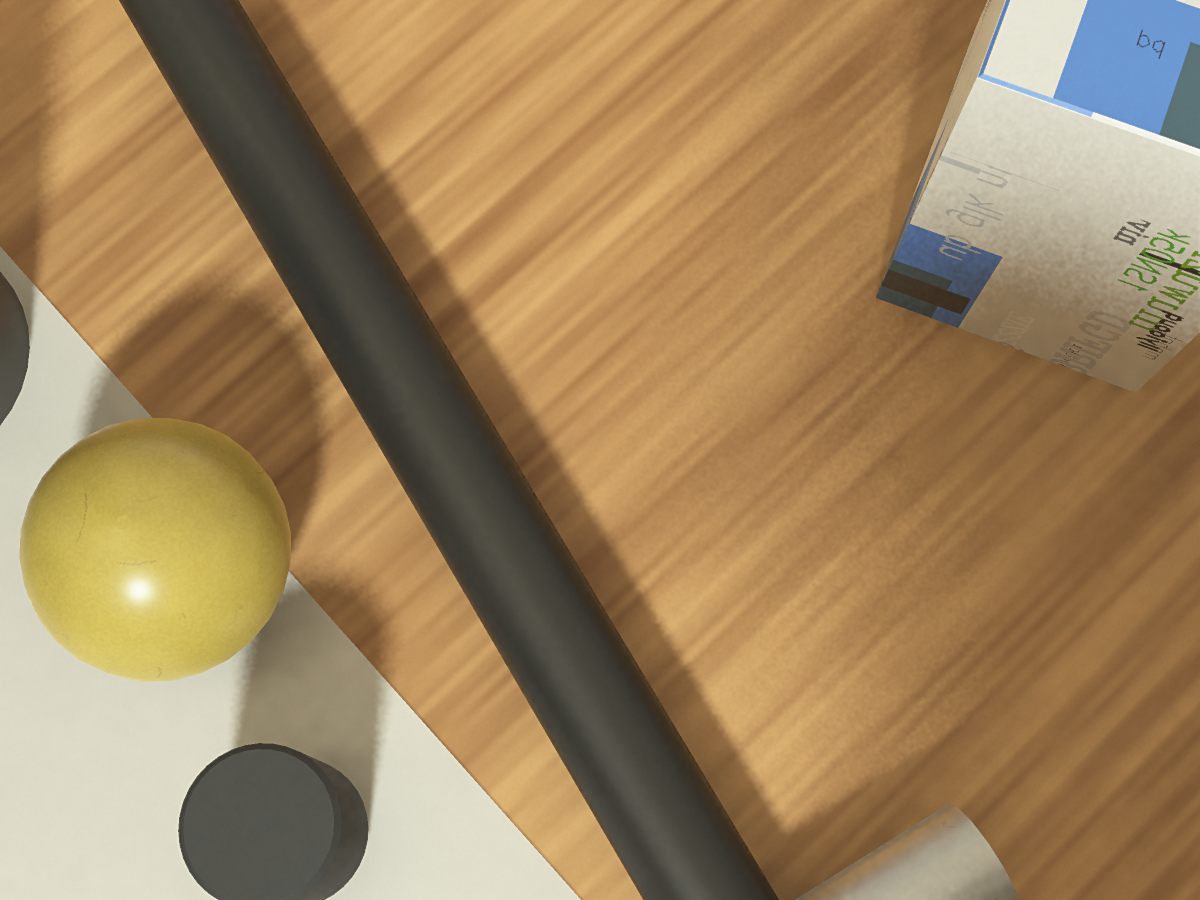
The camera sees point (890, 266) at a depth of 15.9 in.
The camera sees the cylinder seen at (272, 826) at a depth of 13.9 in.
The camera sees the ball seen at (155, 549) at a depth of 14.0 in.
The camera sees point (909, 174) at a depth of 17.1 in.
